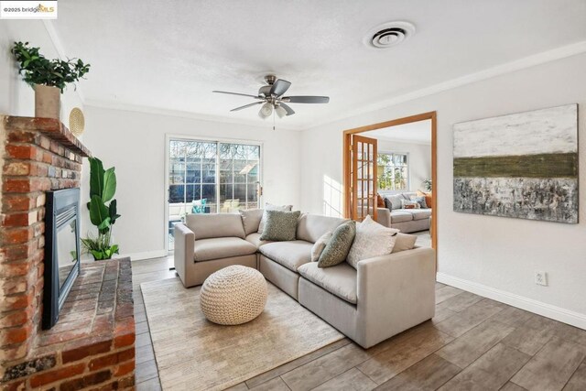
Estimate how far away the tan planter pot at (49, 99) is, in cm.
152.6
